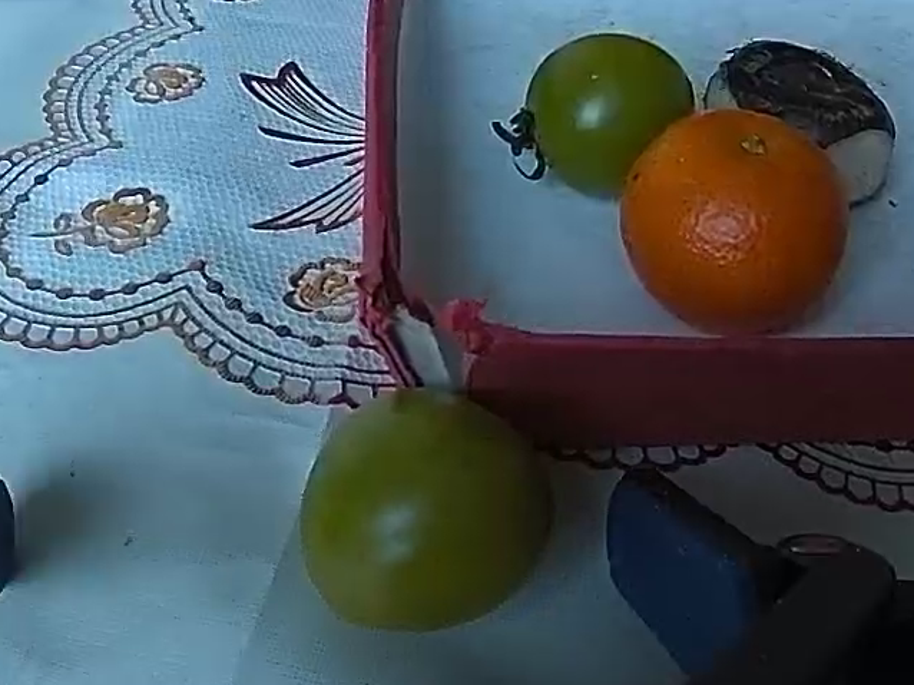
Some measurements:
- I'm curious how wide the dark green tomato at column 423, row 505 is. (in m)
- 0.034 m
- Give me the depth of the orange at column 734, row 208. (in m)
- 0.174 m
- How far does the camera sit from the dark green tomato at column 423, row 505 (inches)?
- 5.2 in
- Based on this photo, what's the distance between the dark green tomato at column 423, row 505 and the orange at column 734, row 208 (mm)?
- 81 mm
